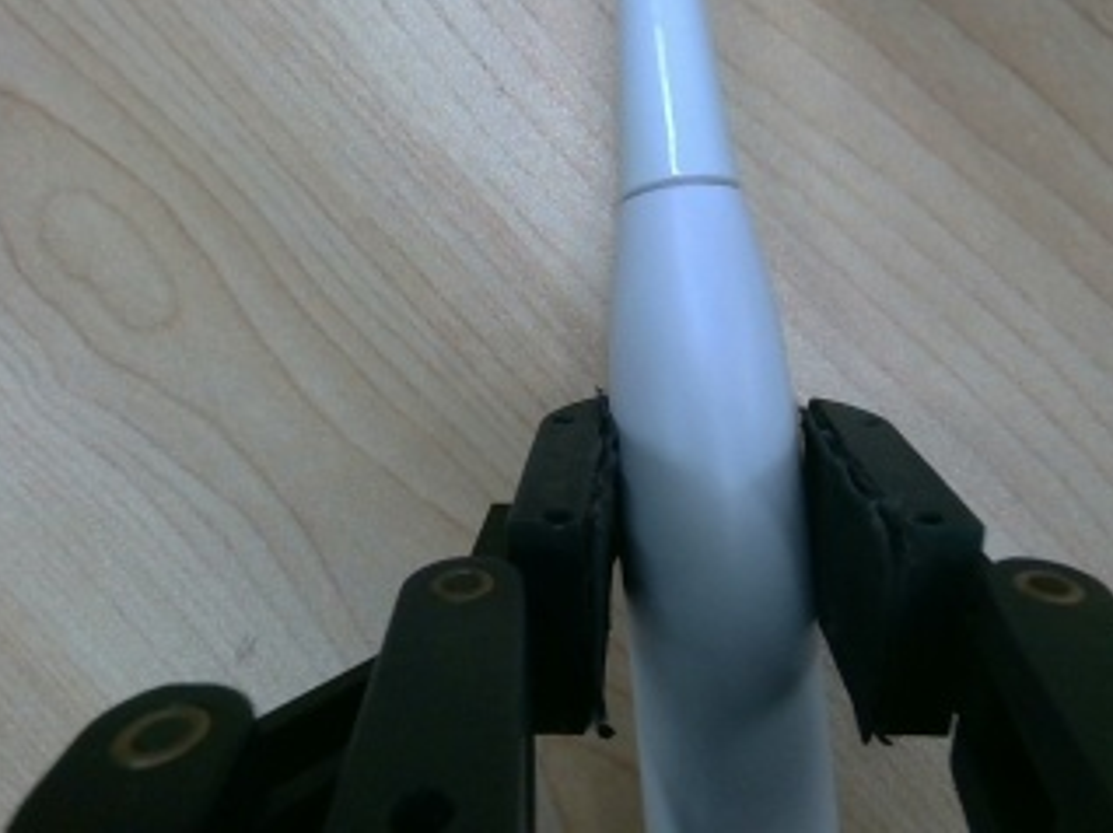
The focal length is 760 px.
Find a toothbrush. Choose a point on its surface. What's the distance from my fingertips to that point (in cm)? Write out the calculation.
Where the fingertips would meet: at (702, 456), depth: about 11.2 cm
Toothbrush: at (698, 397), depth: about 8.5 cm
Forward = object depth - fingertip depth = 8.5 - 11.2 = -2.7 cm
Right of the fingertips: about -0.3 cm
Down from the fingertips: about -0.8 cm
Straight-line distance = sqrt(forward^2 + right^2 + down^2) = sqrt((-2.7)^2 + (-0.3)^2 + (-0.8)^2) = 2.8 cm
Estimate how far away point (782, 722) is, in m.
0.087
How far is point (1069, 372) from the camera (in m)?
0.114
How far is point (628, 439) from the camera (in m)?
0.089
